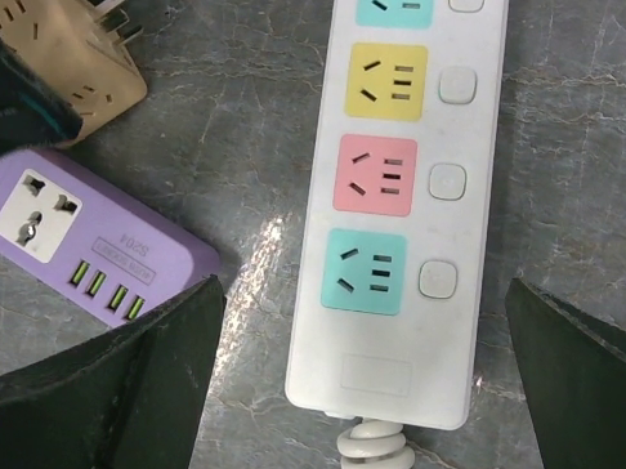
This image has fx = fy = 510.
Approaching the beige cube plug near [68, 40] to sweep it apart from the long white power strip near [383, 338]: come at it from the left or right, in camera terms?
Right
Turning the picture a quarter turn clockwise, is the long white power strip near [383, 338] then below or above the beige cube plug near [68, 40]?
Below
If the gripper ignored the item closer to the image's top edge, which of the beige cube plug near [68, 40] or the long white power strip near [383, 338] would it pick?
The long white power strip
